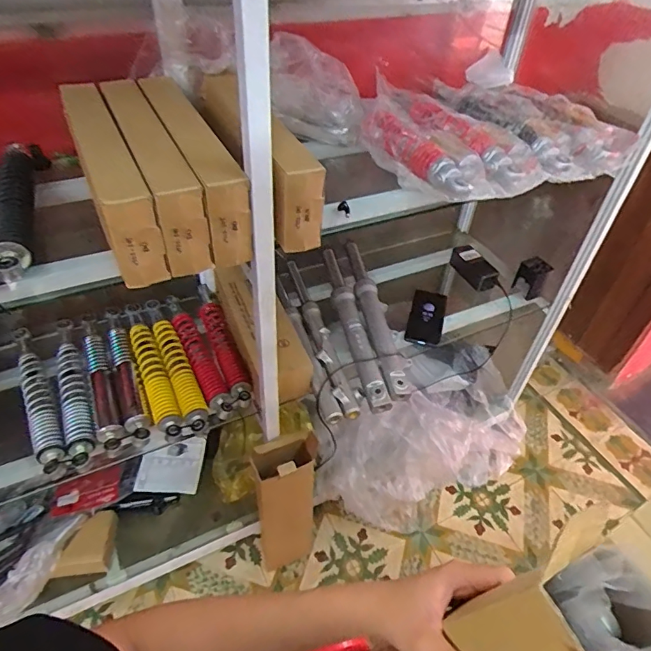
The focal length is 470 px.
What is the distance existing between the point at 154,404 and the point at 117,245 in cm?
41.3

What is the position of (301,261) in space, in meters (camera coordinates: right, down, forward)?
(-0.058, -0.153, 1.136)

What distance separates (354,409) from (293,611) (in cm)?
43.5

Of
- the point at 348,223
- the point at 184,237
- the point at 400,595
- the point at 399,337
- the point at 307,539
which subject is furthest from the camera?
the point at 307,539

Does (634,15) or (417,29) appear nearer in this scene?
(417,29)

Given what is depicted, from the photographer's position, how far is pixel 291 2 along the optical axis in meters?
0.839

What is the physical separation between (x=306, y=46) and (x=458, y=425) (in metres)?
0.899

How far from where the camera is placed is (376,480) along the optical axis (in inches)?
43.24

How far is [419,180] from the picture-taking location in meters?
0.754

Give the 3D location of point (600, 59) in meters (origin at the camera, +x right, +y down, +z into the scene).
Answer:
(0.704, -0.679, 1.202)

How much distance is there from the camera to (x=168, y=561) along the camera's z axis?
1.026 meters

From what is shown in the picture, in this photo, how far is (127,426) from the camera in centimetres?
77.8

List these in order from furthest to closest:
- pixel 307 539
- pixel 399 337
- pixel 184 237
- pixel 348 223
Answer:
pixel 307 539 → pixel 399 337 → pixel 348 223 → pixel 184 237

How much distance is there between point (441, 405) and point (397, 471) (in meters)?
0.227

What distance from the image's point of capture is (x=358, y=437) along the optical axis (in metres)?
1.106

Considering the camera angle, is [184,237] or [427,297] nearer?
[184,237]

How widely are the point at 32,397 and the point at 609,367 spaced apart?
1.529 metres

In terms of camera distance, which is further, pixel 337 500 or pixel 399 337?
pixel 337 500

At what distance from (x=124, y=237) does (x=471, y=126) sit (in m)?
0.599

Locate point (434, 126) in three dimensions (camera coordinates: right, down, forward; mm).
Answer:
(190, -346, 819)

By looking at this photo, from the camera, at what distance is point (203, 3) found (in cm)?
74.3

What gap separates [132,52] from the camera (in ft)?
2.491

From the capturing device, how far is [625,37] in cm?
116.3
